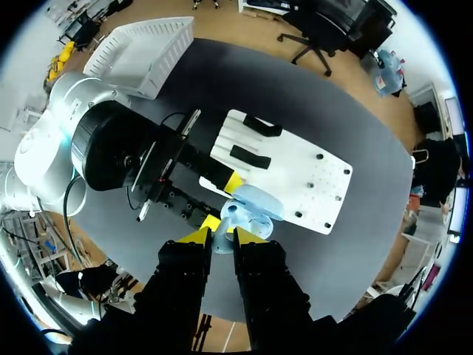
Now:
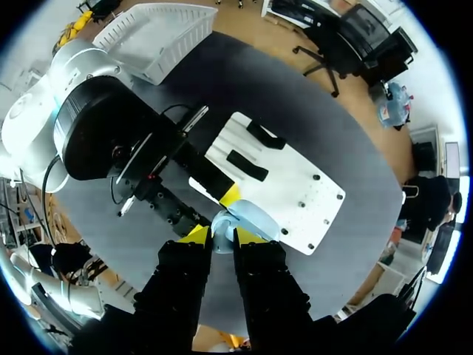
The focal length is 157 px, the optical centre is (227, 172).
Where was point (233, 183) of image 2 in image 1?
[232, 172]
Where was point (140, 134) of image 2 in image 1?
[146, 144]
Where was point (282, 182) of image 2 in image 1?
[287, 167]
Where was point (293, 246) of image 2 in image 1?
[310, 227]
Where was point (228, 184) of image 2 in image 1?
[228, 174]
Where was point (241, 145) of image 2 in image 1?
[241, 139]
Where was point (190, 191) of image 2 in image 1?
[202, 191]
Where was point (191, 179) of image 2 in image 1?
[201, 178]
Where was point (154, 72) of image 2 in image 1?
[147, 88]
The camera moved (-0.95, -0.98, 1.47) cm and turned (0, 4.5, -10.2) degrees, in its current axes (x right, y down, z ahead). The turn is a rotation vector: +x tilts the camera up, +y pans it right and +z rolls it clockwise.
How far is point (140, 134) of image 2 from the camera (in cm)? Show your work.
Match in image 1: (146, 144)
Lens distortion: too large to triangulate
Estimated depth ≈ 10.7 cm
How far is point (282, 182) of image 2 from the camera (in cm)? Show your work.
Match in image 1: (287, 167)
Lens distortion: small
Corrected for the turn = (287, 167) rotated by (0, -4.5, 10.2) degrees = (273, 176)
Disparity in x = 273 - 282 = -9 px, too small to triangulate
Estimated depth ≈ 27.2 cm
